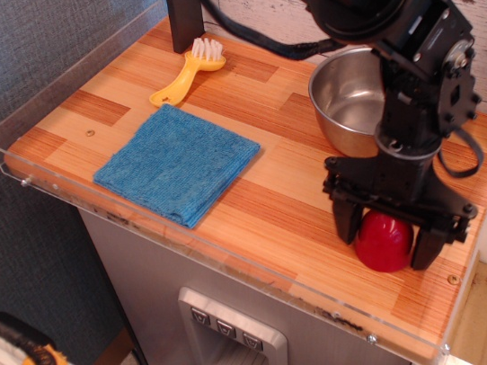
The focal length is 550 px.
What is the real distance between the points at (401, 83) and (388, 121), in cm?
2.5
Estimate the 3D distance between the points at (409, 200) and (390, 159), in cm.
3.3
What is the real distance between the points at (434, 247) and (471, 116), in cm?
9.3
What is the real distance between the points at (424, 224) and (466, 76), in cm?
11.6
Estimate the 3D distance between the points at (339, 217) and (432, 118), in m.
0.113
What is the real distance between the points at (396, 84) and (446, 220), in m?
0.102
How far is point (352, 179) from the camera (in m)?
0.364
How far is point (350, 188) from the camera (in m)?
0.375
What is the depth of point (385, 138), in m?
0.325
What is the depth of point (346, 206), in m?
0.375
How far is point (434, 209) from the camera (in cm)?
34.5
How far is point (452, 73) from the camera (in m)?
0.273
